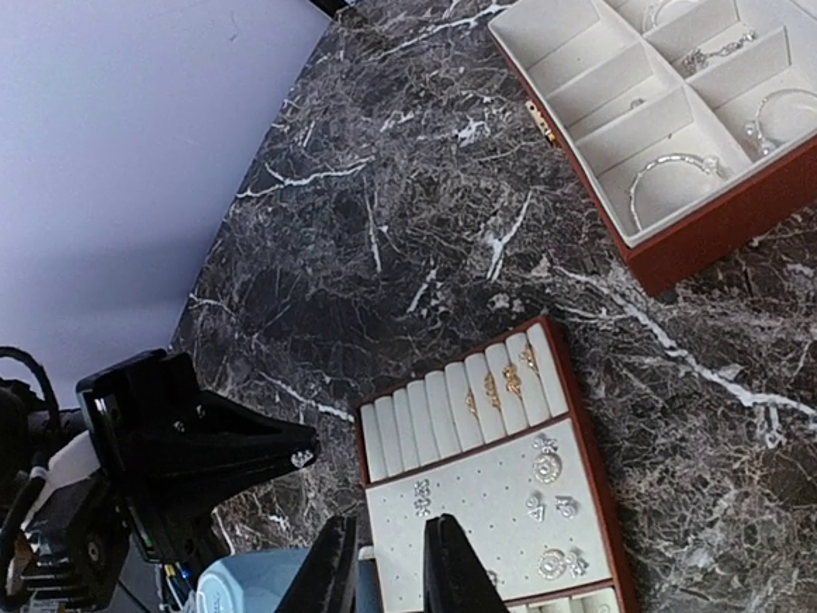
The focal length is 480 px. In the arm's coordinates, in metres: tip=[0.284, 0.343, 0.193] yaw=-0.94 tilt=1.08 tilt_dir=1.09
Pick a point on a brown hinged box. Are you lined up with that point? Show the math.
Brown hinged box: at (747, 120)
Where the gripper would land, going straight down: (603, 510)
Error right in the picture: about 0.136 m
Error up in the picture: about 0.196 m
Picture right, in the arm's axes = (cos(yaw), sin(yaw)) = (cos(-0.94), sin(-0.94)) = (0.590, -0.808)
Picture up, in the arm's axes = (-sin(yaw), cos(yaw)) = (0.808, 0.590)
Move = error right * picture right + error up * picture up = 0.136 * (0.590, -0.808) + 0.196 * (0.808, 0.590) = (0.239, 0.006) m
Target = tip + move = (0.284, 0.343) + (0.239, 0.006) = (0.523, 0.349) m
Length of the move = sqrt(0.239^2 + 0.006^2) = 0.239 m
Lined up (within 0.02 m)? 0.239 >= 0.02, so no
